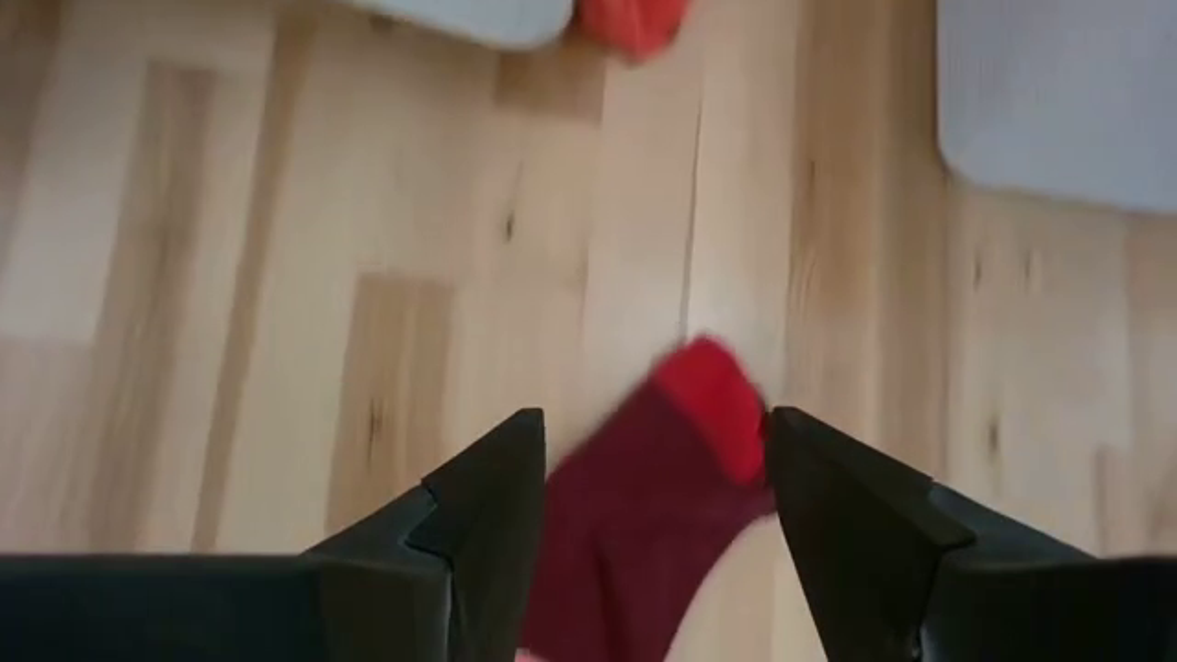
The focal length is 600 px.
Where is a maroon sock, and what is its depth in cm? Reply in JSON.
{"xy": [655, 493], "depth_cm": 23.8}
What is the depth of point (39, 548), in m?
0.20
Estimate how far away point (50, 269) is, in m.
0.21
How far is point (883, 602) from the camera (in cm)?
7.0
